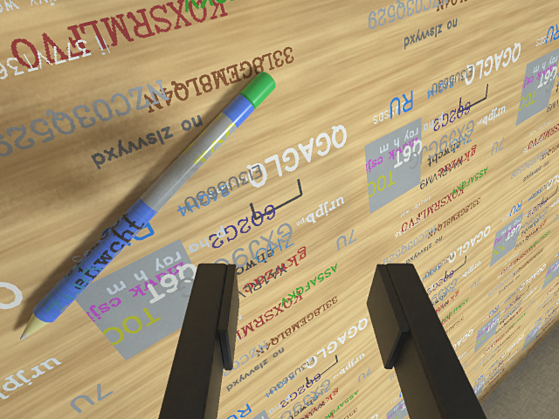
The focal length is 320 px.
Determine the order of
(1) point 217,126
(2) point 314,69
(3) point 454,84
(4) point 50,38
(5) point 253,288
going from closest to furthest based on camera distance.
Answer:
(4) point 50,38, (1) point 217,126, (2) point 314,69, (5) point 253,288, (3) point 454,84

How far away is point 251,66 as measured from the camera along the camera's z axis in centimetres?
14.3

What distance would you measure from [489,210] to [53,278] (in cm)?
35.0

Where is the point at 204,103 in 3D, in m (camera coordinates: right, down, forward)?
(-0.032, -0.045, 0.138)

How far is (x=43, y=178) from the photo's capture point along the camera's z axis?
4.67 inches

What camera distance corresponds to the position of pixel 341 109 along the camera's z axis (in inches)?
6.97

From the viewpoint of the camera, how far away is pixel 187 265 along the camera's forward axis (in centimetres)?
16.4

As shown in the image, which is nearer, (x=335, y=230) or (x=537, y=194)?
(x=335, y=230)

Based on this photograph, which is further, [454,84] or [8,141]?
[454,84]

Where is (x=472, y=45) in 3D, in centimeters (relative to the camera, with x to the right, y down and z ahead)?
(12.7, -10.7, 21.2)

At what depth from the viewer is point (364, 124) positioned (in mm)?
190

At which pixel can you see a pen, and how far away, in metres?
[149,203], 0.133 metres

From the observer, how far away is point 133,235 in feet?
0.443

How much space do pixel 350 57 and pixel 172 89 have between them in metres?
0.093

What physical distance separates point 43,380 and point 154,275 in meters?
0.067

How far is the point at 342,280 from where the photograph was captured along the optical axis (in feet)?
0.776

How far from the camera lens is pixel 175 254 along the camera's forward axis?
158 mm

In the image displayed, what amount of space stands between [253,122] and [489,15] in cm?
17.9
